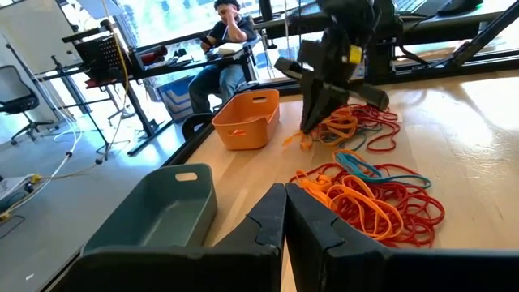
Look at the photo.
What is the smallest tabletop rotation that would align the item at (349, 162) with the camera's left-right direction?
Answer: 42°
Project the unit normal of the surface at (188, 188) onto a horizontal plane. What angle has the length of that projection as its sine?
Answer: 79°
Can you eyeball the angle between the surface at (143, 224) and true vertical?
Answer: 14°
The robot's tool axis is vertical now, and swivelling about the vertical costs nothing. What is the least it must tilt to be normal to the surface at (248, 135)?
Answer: 90°
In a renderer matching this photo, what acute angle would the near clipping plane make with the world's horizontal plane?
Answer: 62°
